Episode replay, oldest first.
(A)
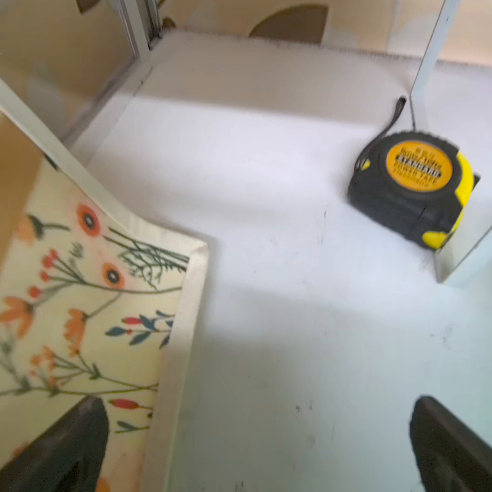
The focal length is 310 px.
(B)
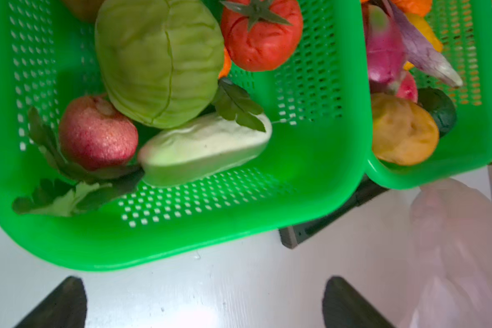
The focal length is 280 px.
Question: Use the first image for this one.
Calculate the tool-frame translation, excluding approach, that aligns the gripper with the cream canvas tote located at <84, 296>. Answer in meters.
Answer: 0.070 to the left and 0.011 up

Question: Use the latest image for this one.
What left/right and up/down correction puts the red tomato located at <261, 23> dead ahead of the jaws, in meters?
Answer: 0.049 to the right and 0.061 up

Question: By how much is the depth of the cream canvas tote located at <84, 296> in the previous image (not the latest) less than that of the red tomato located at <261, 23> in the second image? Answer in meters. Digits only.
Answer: 0.105

